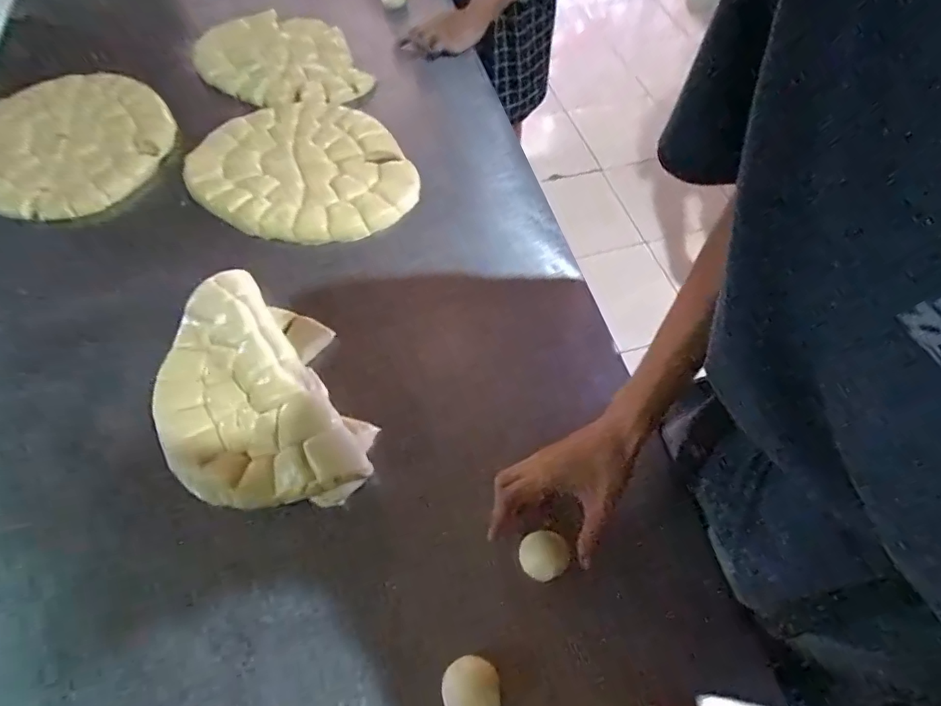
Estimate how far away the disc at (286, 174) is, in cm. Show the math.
Opposite edges: (182, 174), (419, 174)
Physical size ≈ 35.5 cm
Size in the image = 419 - 182 = 237 px
Focal length ≈ 520 px
Depth = focal length × physical size / size in the image = 520 × 35.5 / 237 = 77.9 cm
